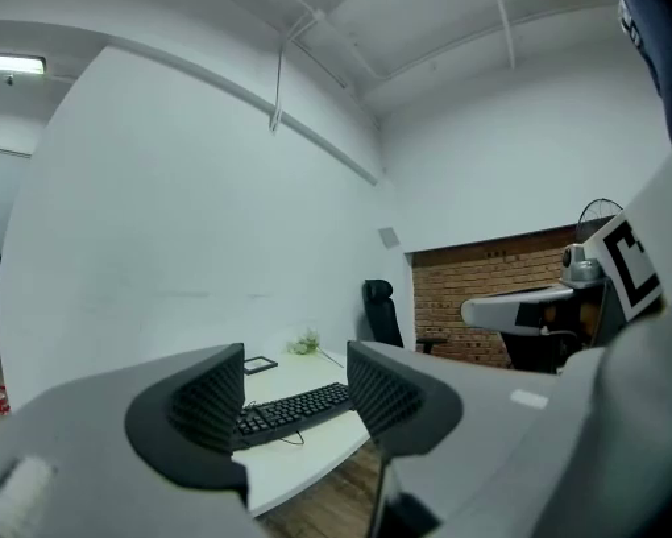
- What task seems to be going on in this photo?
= The gripper seems to be over a desk, but it isn't clear what task it is doing.
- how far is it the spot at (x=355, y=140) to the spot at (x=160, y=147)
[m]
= 1.62
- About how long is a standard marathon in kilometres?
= About 42 kilometres
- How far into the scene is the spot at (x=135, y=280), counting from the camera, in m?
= 0.46
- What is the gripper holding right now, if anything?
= Nothing
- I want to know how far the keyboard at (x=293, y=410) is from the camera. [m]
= 0.41
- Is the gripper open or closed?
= The gripper is open.
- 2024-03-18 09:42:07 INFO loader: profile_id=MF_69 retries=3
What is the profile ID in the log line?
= MF_69
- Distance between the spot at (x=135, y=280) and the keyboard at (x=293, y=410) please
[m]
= 0.62
